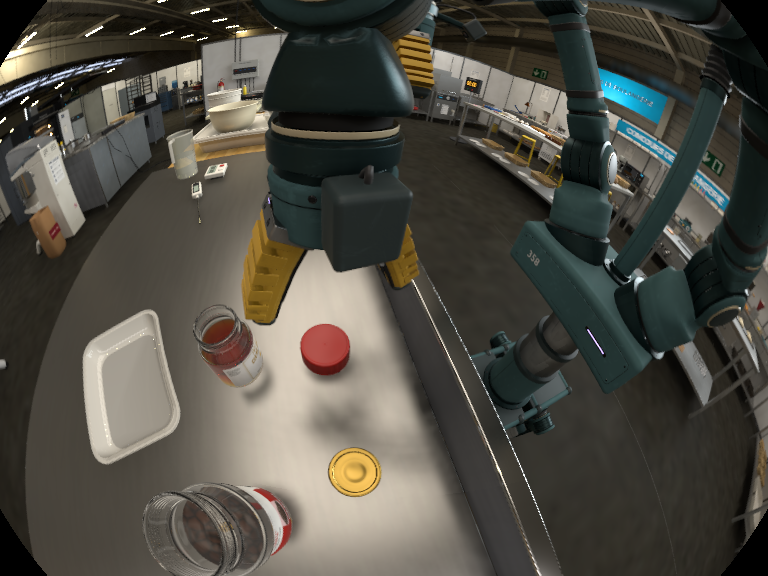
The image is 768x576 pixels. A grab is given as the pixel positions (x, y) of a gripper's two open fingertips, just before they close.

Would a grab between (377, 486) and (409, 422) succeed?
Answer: No

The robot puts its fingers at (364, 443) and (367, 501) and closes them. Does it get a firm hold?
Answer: Yes

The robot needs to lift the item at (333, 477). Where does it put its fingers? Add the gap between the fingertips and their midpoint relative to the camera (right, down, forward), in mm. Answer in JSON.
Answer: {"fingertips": [[325, 452], [383, 491]], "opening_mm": 78, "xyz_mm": [-33, 202, 243]}

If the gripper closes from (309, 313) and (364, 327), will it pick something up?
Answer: No

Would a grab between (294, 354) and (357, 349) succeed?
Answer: Yes

